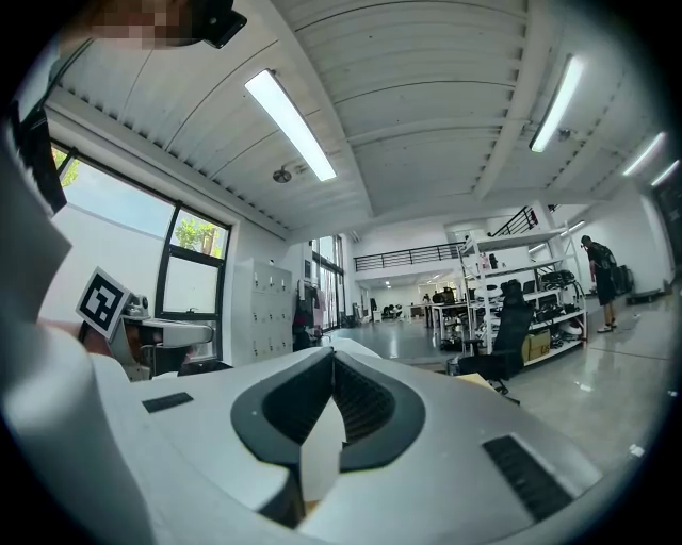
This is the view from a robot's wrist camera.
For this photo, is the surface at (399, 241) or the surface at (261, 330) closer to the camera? The surface at (261, 330).
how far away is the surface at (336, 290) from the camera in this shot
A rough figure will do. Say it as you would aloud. Four hundred fifty-six centimetres.
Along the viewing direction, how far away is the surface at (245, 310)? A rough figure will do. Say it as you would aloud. One hundred eighty-five centimetres.
